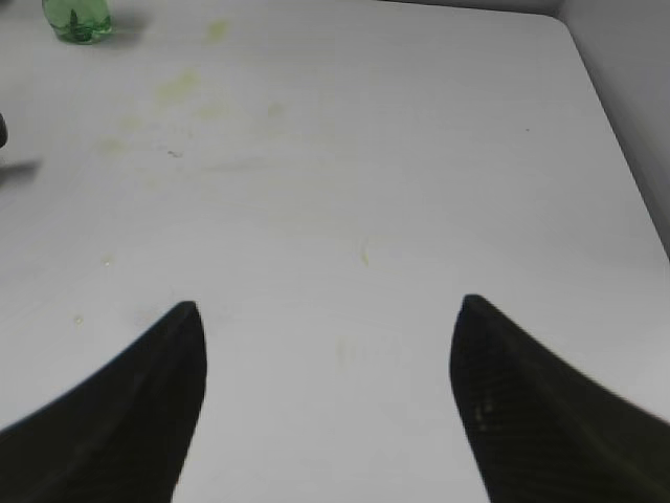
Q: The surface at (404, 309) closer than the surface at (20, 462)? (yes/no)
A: No.
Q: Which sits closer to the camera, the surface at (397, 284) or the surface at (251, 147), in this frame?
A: The surface at (397, 284).
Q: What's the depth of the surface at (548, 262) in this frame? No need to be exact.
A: About 40 cm.
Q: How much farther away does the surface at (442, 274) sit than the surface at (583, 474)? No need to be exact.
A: About 32 cm.
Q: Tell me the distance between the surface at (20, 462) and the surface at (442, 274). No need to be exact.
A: About 34 cm.
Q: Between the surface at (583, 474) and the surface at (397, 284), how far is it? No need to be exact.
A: About 31 cm.
